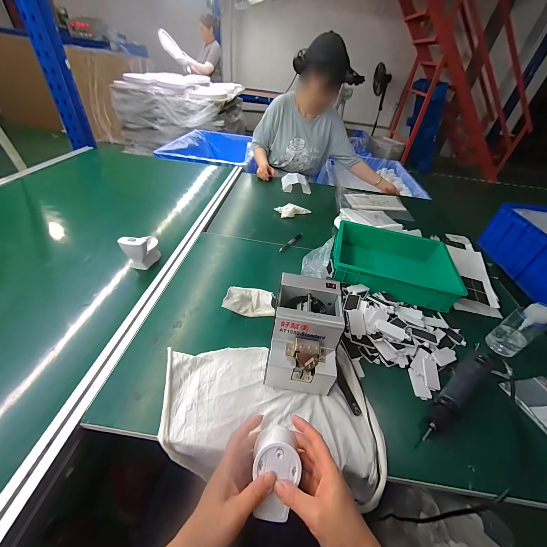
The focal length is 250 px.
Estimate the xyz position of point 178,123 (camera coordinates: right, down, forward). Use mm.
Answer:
(-800, -1264, 2122)

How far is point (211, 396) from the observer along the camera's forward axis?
0.463 m

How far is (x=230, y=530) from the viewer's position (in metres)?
0.275

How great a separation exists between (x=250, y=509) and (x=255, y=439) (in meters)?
0.088

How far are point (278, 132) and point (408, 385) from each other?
1238 mm

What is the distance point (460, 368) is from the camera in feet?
1.716

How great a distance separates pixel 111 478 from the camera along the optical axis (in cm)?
79.9

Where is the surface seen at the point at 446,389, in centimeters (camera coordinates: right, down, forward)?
(34.4, 23.0, 49.8)

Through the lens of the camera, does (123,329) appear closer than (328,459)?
No

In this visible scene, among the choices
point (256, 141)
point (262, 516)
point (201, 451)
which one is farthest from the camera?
point (256, 141)

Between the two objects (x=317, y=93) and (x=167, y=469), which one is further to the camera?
(x=317, y=93)

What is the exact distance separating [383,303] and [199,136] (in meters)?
1.679

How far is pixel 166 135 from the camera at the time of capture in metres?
2.263

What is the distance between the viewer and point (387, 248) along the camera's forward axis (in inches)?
35.10

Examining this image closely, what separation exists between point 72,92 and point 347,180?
1.717 m

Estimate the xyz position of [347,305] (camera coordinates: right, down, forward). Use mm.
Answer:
(182, 78, 613)

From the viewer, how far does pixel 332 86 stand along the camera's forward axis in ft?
3.758

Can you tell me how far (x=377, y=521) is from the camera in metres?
0.696

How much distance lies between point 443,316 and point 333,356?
0.399 meters

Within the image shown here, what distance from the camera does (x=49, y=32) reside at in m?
1.314

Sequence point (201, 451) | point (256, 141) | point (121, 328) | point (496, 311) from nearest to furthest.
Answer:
point (201, 451) < point (121, 328) < point (496, 311) < point (256, 141)

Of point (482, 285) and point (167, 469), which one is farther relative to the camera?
point (482, 285)

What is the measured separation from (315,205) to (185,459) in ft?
3.105
